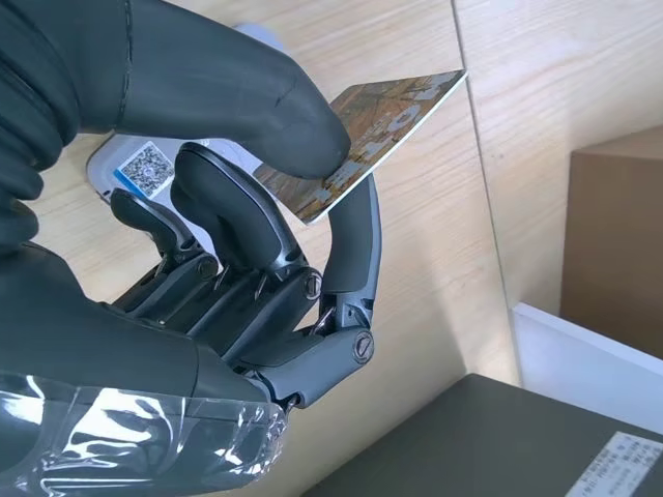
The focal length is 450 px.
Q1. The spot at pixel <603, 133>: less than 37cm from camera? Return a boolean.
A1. false

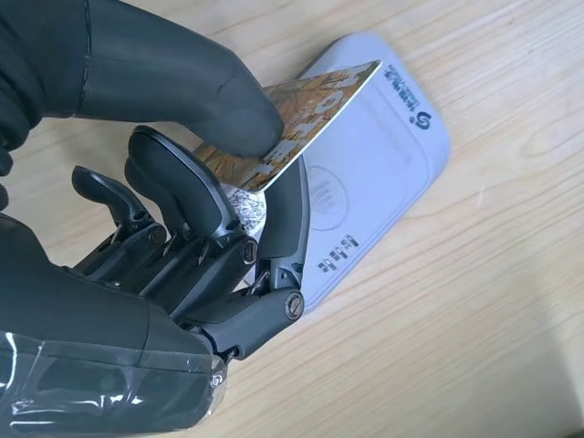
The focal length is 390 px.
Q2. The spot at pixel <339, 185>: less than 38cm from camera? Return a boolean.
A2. true

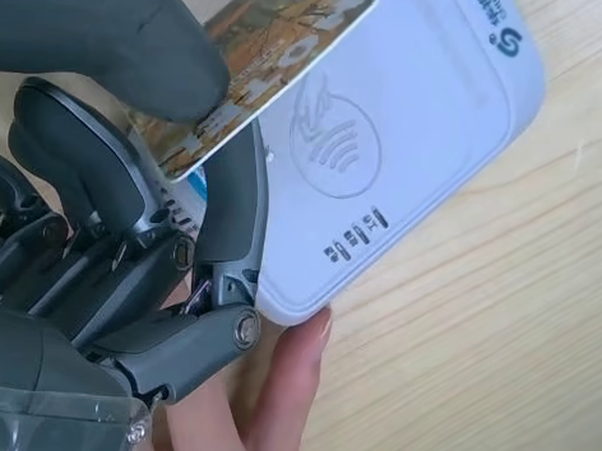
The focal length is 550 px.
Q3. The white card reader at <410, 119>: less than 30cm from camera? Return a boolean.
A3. true

